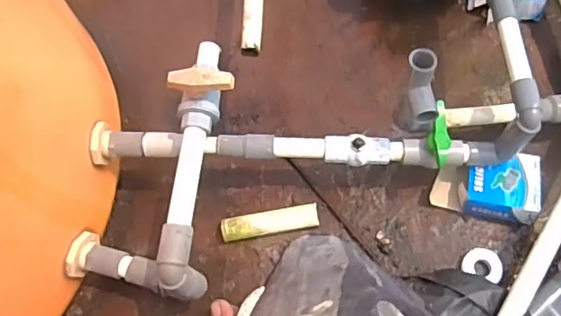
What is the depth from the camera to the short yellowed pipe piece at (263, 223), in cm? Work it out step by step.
Edges: (220, 232), (318, 214)
Physical span across the line of sight ≈ 14.4 cm
Span in pixels = √((318 − 220)² + (232 − 214)²) = 100 px
Focal length ≈ 540 px
Distance = focal length × physical span ÷ span in pixels = 540 × 14.4 ÷ 100 = 77.8 cm
